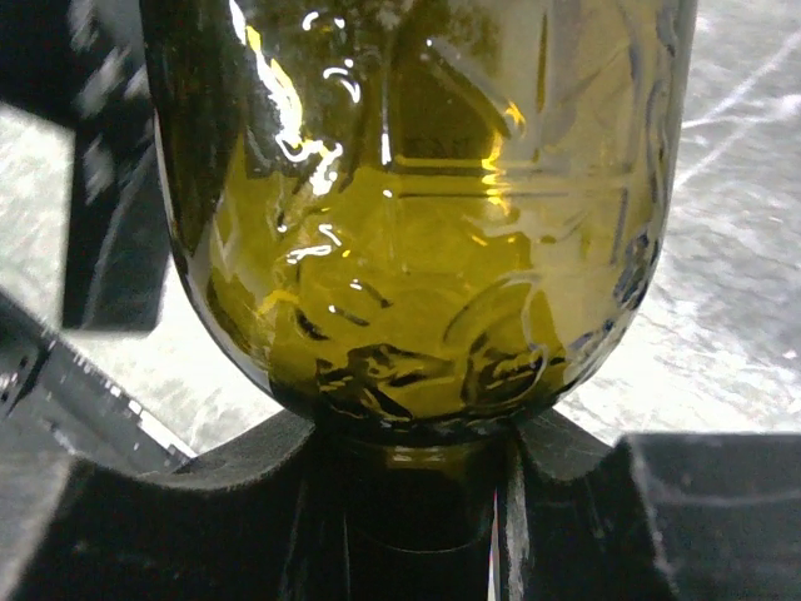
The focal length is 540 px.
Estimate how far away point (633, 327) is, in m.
0.35
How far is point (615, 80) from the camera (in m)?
0.07
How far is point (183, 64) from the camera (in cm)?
7.1
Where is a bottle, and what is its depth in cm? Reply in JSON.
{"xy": [418, 144], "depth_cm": 6.7}
